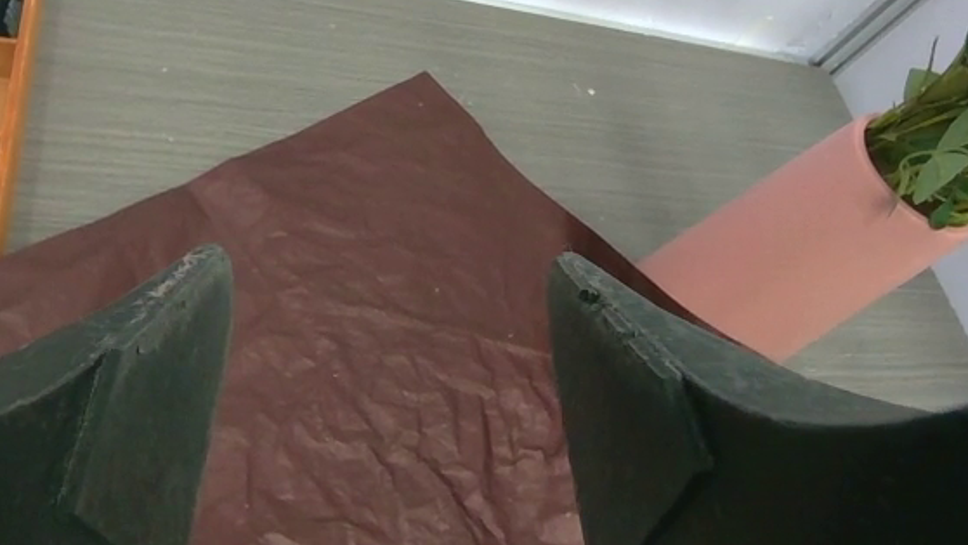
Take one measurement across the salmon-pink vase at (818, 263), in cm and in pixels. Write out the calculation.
Actual span ≈ 9.8 cm
Edge pixels: (763, 181), (853, 315)
Span in the image = √((853 − 763)² + (315 − 181)²) = 161 px
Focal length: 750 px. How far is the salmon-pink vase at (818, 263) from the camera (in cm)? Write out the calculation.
Distance from the camera = focal length × actual span ÷ span in the image = 750 × 9.8 ÷ 161 = 45.7 cm
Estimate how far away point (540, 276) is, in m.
0.640
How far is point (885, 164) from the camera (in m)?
0.424
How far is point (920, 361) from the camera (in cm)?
73.5
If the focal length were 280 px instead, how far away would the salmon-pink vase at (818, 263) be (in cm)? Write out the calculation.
Distance from the camera = focal length × actual span ÷ span in the image = 280 × 9.8 ÷ 161 = 17.0 cm
